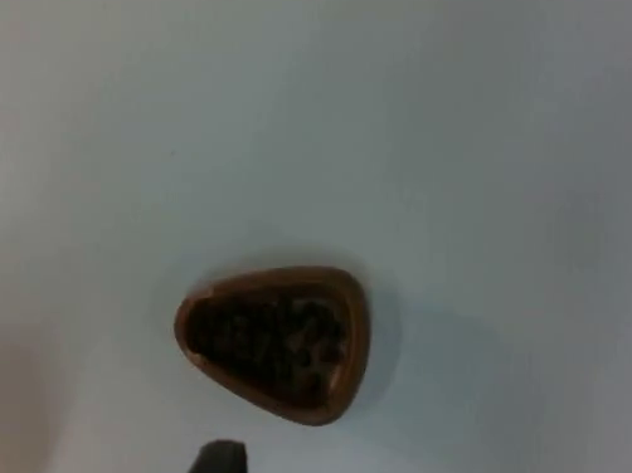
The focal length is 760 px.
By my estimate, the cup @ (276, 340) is 37.3 cm from the camera.
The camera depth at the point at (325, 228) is 38.9 cm.
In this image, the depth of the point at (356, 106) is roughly 39.8 cm.
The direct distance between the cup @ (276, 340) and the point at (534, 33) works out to 20.0 cm.
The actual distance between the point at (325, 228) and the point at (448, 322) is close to 7.7 cm.
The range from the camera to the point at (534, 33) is 39.9 cm.
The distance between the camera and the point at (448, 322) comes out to 37.9 cm.
